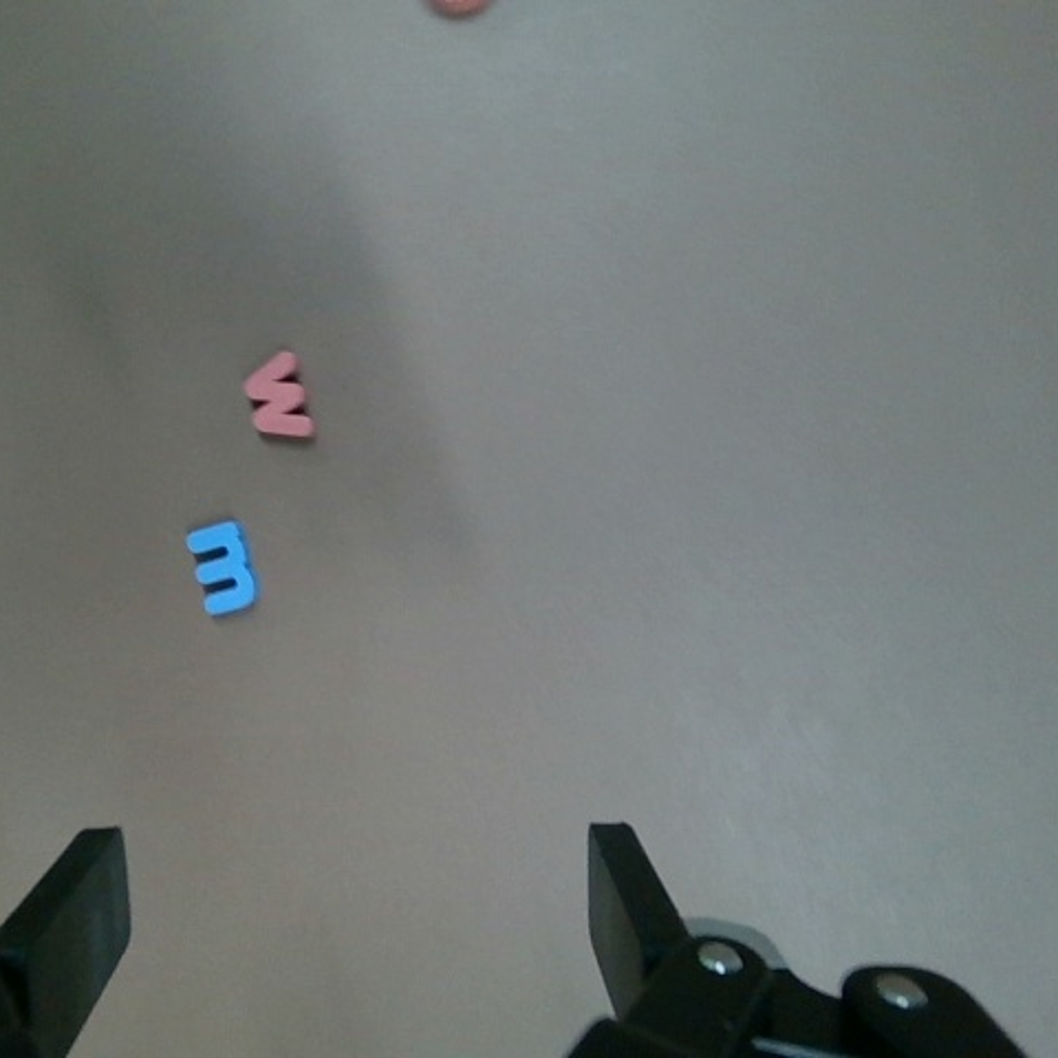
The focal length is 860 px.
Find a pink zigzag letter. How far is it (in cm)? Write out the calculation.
Pixel: (281, 397)
Opposite edges: (268, 363), (285, 434)
Apparent span = sqrt((285 - 268)^2 + (434 - 363)^2) = 73 px
True span ≈ 3.0 cm
Distance from the camera = focal length * true span / apparent span = 860 * 3.0 / 73 = 35.3 cm
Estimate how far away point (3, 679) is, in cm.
38.8
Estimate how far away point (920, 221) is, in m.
0.33
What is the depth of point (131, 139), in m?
0.37
